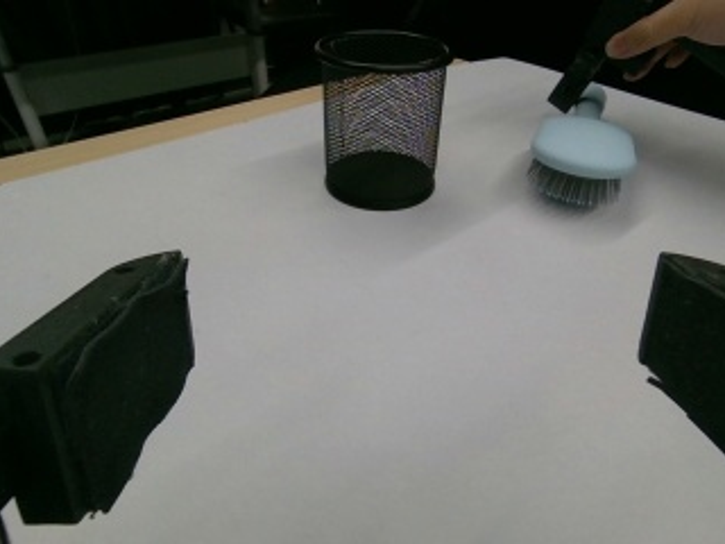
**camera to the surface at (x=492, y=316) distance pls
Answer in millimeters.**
265mm

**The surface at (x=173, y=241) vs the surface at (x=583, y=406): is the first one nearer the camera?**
no

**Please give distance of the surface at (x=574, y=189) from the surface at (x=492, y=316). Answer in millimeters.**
153mm

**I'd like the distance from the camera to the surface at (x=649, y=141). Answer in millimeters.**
454mm

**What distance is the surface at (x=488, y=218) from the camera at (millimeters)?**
343mm

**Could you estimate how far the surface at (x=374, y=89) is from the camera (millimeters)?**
294mm

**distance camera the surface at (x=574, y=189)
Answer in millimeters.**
358mm

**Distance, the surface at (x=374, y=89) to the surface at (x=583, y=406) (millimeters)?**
208mm

